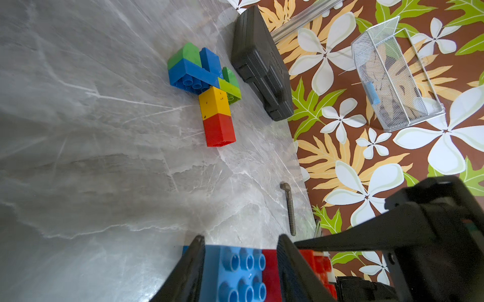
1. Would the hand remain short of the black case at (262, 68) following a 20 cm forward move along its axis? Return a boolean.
True
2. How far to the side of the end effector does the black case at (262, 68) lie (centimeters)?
Right: 4.7 cm.
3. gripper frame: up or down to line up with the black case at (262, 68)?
Up.
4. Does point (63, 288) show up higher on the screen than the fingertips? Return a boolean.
False.
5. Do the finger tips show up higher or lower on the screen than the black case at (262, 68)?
Lower.
